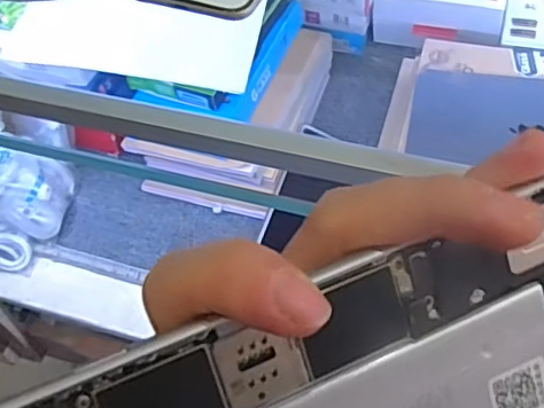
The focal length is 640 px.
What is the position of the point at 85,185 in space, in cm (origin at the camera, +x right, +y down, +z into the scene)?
(-17.7, -2.1, 63.2)

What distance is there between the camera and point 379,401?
0.148 m

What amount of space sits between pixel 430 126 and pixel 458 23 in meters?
0.171

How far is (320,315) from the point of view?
0.405 ft

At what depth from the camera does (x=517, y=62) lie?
55.4 cm

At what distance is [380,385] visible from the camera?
0.148 m

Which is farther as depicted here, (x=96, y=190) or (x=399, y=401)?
(x=96, y=190)

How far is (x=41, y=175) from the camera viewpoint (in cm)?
59.4

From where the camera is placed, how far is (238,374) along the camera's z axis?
136 mm

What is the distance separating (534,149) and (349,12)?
21.21 inches

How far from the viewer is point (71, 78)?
1.837 feet

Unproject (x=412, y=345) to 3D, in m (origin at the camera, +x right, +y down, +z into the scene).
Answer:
(0.032, 0.031, 0.148)

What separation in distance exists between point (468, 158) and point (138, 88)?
0.960 feet

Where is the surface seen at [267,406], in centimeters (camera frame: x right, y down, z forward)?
(0.0, 4.1, 14.0)

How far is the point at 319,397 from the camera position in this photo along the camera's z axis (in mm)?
143

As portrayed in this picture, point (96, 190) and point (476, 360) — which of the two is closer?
point (476, 360)

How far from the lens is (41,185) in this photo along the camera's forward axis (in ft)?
1.906

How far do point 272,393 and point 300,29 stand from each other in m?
0.563

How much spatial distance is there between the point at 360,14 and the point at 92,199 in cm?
32.4
